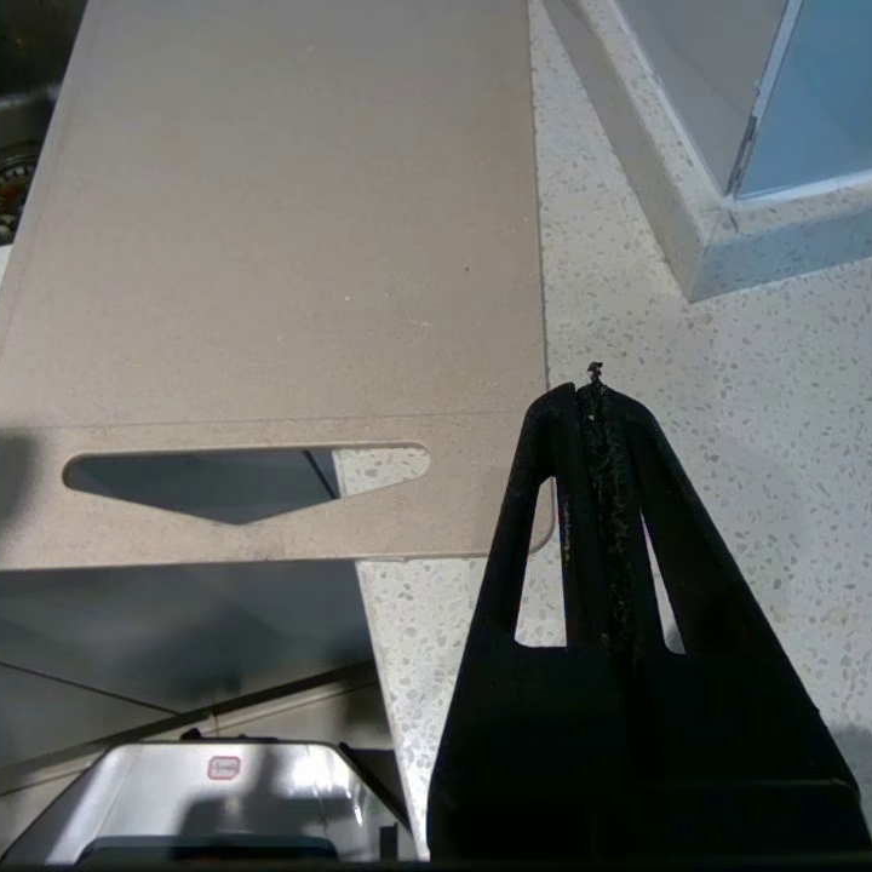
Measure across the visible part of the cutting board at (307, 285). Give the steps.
Actual size ≈ 26.3 cm
Endpoints: (1, 285), (540, 285)
Size in pixels = 540 − 1 = 539 px
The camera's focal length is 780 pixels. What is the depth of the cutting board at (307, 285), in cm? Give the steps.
Distance from the camera = focal length × actual size ÷ size in pixels = 780 × 26.3 ÷ 539 = 38.1 cm
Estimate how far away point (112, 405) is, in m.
0.349
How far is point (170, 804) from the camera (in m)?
0.858
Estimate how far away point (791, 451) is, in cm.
34.0
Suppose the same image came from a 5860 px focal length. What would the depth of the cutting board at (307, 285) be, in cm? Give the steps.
Distance from the camera = focal length × actual size ÷ size in pixels = 5860 × 26.3 ÷ 539 = 285.9 cm
